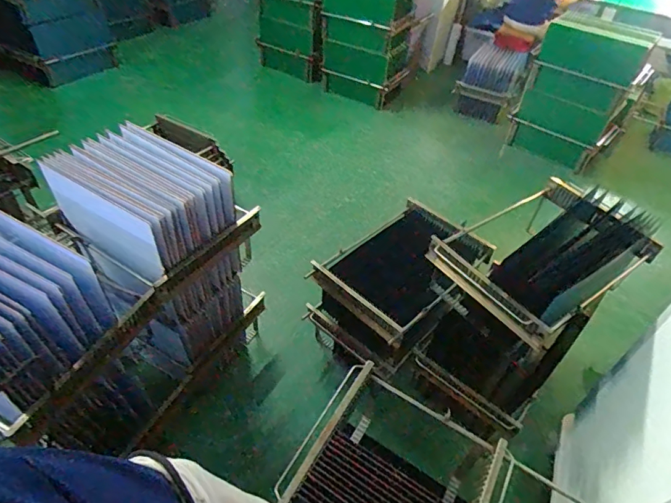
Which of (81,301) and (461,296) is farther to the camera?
(461,296)

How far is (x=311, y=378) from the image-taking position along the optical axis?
1746mm

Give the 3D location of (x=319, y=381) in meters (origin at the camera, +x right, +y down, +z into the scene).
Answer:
(-0.064, 0.514, 1.731)

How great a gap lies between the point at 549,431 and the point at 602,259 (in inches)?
37.03

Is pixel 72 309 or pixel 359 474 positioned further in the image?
pixel 72 309

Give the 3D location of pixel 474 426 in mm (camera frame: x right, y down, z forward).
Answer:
(467, 587, 1475)

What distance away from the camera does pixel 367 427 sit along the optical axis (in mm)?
1278

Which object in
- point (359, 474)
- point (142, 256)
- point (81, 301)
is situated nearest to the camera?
point (359, 474)

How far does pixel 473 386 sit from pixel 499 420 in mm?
133

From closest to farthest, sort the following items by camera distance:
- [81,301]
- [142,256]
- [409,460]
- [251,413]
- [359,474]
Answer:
[359,474] → [81,301] → [409,460] → [142,256] → [251,413]

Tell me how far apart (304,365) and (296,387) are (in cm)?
9.2

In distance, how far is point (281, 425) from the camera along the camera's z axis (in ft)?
5.415

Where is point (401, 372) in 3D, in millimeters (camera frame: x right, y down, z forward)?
(237, 435, 1584)

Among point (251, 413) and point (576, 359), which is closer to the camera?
point (251, 413)

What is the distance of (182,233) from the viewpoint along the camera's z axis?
118.3 centimetres

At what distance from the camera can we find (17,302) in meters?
1.090

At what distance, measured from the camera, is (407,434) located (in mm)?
1253

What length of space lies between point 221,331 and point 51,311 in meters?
0.547

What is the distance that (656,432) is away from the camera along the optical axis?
1088 mm

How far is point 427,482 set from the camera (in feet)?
3.946

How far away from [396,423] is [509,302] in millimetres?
469

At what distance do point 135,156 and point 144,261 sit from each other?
1.092 feet

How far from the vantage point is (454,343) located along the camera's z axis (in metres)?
1.512
